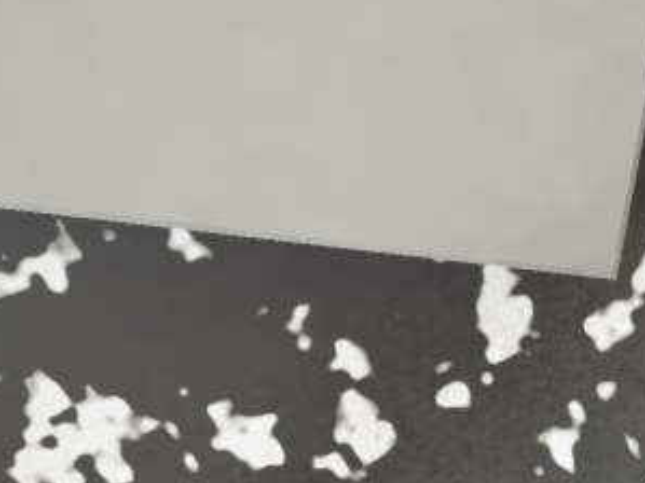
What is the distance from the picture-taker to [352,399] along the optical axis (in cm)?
12.1

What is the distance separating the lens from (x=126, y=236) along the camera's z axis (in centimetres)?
11.9

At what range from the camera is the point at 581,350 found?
0.388ft

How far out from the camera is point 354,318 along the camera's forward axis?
11.9cm

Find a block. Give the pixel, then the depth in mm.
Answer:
[173,3], 89 mm

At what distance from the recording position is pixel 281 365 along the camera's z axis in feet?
0.396
